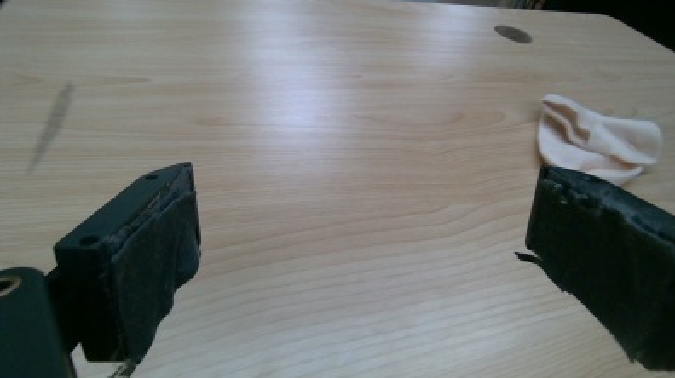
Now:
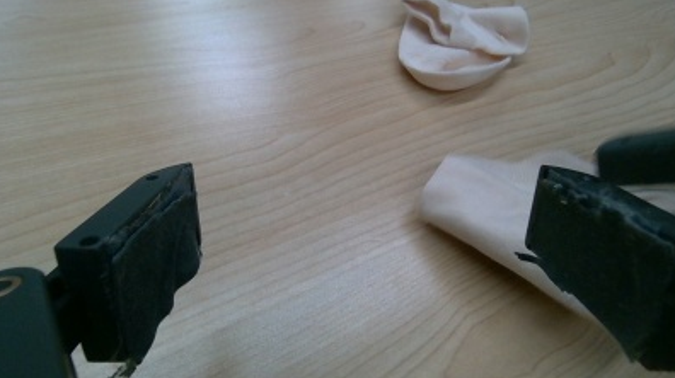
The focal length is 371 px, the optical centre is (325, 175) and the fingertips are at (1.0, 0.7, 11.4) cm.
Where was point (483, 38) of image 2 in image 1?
[617, 146]
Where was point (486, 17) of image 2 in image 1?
[619, 127]
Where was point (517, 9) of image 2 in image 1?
[649, 124]
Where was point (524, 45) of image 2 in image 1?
[654, 157]
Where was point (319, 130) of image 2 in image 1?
[478, 205]
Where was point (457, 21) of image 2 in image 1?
[592, 127]
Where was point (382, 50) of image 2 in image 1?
[522, 141]
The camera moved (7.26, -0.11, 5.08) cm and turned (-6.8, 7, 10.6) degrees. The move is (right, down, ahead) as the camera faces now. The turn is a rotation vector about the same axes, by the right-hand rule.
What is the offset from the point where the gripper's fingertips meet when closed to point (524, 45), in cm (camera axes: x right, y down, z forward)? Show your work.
Match in image 1: (654, 157)
Lens distortion: small
With the camera's turn undone = (654, 157) rotated by (6.8, -7, -10.6) degrees = (575, 64)
Disparity in x = 575 - 524 = 51 px
Pixels from centre = 575 - 325 = 250 px
Depth = (focal length * move right - pixels from centre * move ahead) / disparity = (371 * 7.26 - 250 * 5.08) / 51 = (2693.46 - 1270) / 51 = 1423.46 / 51 = 27.9 cm
Right of the camera ≈ 15.1 cm
Down from the camera ≈ -9.9 cm
Offset = (right, down, depth) - fingertips = (15.1, -9.9, 27.9) - (1.0, 0.7, 11.4) = (14.1, -10.6, 16.5) cm
Between the fingers? no
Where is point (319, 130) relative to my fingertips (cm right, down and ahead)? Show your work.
Match in image 1: (478, 205)
Lens distortion: small
With the camera's turn undone = (478, 205) rotated by (6.8, -7, -10.6) degrees = (426, 137)
Disparity in x = 426 - 319 = 107 px
Pixels from centre = 426 - 325 = 101 px
Depth = (focal length * move right - pixels from centre * move ahead) / disparity = (371 * 7.26 - 101 * 5.08) / 107 = (2693.46 - 513.08) / 107 = 2180.38 / 107 = 20.4 cm
Right of the camera = (x - centre x) * depth / focal length = (319 - 325) * 20.4 / 371 = -0.3 cm
Down from the camera = (y - centre y) * depth / focal length = (130 - 175) * 20.4 / 371 = -2.5 cm
Offset = (right, down, depth) - fingertips = (-0.3, -2.5, 20.4) - (1.0, 0.7, 11.4) = (-1.3, -3.2, 9.0) cm
Between the fingers? no
